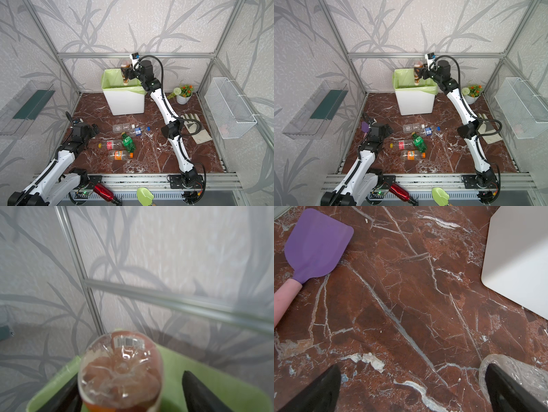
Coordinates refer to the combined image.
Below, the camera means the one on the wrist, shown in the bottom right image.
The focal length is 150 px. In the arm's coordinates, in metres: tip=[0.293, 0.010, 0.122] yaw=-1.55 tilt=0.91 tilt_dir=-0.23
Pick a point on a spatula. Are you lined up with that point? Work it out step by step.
Spatula: at (315, 247)
Spot straight below the gripper: (386, 366)
Error right in the picture ≈ -0.109 m
Error up in the picture ≈ 0.142 m
Picture right, in the arm's axes = (cos(yaw), sin(yaw)) = (cos(-1.55), sin(-1.55)) = (0.021, -1.000)
Picture up, in the arm's axes = (-sin(yaw), cos(yaw)) = (1.000, 0.021)
Move = error right * picture right + error up * picture up = -0.109 * (0.021, -1.000) + 0.142 * (1.000, 0.021) = (0.140, 0.112) m
Target = tip + move = (0.293, 0.010) + (0.140, 0.112) = (0.433, 0.122) m
Distance to move = sqrt(0.140^2 + 0.112^2) = 0.179 m
Lined up (within 0.02 m)? 0.179 >= 0.02, so no
